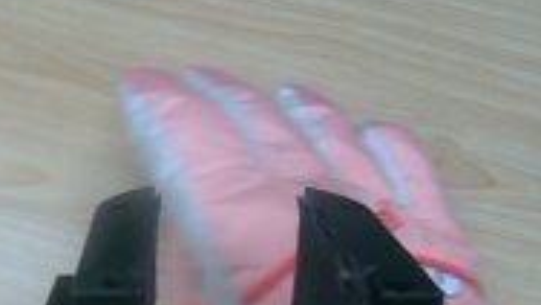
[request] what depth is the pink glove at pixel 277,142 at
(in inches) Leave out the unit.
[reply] 7.8
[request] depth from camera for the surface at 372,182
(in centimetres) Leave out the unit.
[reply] 20.9
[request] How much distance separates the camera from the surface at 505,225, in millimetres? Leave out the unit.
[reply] 246
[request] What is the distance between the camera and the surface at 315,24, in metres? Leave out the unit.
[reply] 0.312
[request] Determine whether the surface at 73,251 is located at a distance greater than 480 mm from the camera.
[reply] No.
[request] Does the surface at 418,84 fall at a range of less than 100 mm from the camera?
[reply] No.
